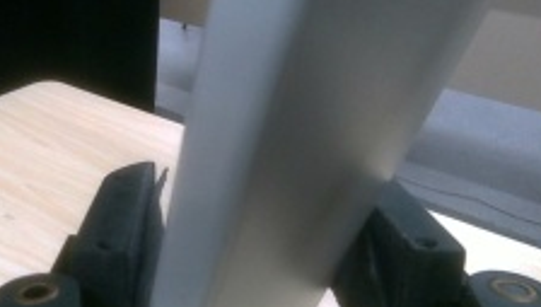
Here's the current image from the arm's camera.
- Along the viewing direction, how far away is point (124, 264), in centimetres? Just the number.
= 7.1
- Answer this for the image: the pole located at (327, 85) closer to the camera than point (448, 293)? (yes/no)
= Yes.
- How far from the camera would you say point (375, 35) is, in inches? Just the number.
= 2.1
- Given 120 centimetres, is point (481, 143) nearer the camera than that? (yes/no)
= No.
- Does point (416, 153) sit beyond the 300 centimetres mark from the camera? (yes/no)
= No.
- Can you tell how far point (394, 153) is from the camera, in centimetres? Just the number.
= 7.4
